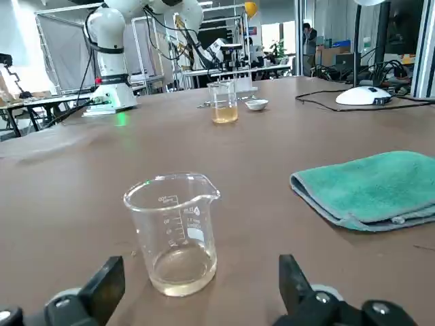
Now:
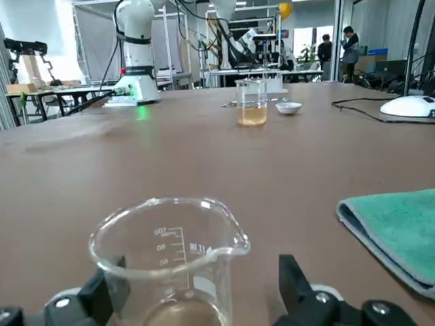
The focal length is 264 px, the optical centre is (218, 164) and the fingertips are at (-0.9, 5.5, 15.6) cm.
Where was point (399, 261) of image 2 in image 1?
[327, 208]
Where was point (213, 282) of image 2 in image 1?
[202, 231]
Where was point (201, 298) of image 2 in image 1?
[194, 243]
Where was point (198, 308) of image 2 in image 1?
[193, 250]
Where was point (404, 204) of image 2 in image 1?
[335, 172]
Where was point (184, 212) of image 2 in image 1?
[178, 185]
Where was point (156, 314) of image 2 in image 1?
[165, 255]
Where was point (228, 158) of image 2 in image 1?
[206, 152]
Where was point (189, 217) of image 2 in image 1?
[181, 188]
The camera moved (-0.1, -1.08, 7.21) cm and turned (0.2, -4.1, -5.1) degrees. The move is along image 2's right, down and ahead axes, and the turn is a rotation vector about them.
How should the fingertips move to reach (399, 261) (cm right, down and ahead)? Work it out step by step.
Same point in image 1: (327, 208)
Lens distortion: small
With the camera's turn undone = (327, 208) rotated by (-0.2, 4.1, 5.1) degrees = (345, 221)
Shift in x = 345 - 399 = -54 px
Pixels from centre = 345 - 218 = 127 px
Depth = (focal length * move right - pixels from centre * move ahead) / shift = (264 * (-0.1) - 127 * 7.21) / (-54) = (-26.4 - 915.67) / (-54) = -942.07 / (-54) = 17.4 cm
Right of the camera: about 12.1 cm
Down from the camera: about 6.5 cm
Offset = (right, down, depth) - fingertips = (12.1, 6.5, 17.4) - (-0.9, 5.5, 15.6) = (13.0, 1.0, 1.8) cm
Between the fingers? no
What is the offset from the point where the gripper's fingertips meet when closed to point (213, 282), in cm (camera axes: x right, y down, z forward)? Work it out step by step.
Same point in image 1: (202, 231)
Lens distortion: small
With the camera's turn undone = (202, 231) rotated by (-0.2, 4.1, 5.1) degrees = (215, 231)
Shift in y = 231 - 282 = -51 px
Pixels from centre = 231 - 164 = 67 px
Depth = (focal length * move down - pixels from centre * move ahead) / shift = (264 * (-1.08) - 67 * 7.21) / (-51) = (-285.12 - 483.07) / (-51) = -768.19 / (-51) = 15.1 cm
Right of the camera = (x - centre x) * depth / focal length = (213 - 218) * 15.1 / 264 = -0.3 cm
Down from the camera = (y - centre y) * depth / focal length = (282 - 164) * 15.1 / 264 = 6.7 cm
Offset = (right, down, depth) - fingertips = (-0.3, 6.7, 15.1) - (-0.9, 5.5, 15.6) = (0.6, 1.2, -0.5) cm
Between the fingers? maybe
